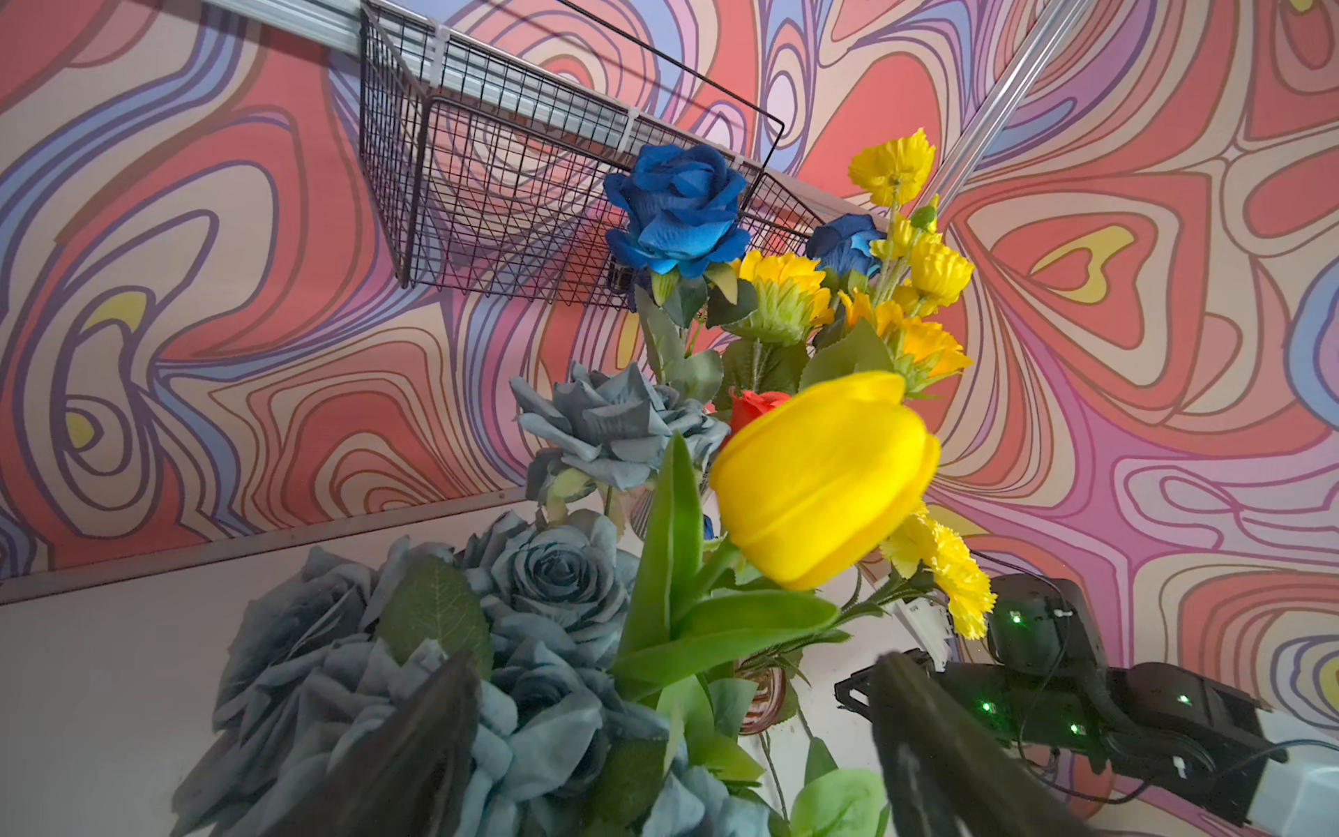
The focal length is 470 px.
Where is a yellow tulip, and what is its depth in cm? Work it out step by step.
Pixel: (816, 495)
Edges: (730, 537), (921, 420)
Size in pixels = sqrt((921 - 730)^2 + (537 - 420)^2) = 224 px
True size: about 4.1 cm
Distance = focal length * true size / size in pixels = 470 * 4.1 / 224 = 8.6 cm
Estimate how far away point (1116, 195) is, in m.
0.601
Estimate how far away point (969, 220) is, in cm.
73.3
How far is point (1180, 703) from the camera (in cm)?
33.3
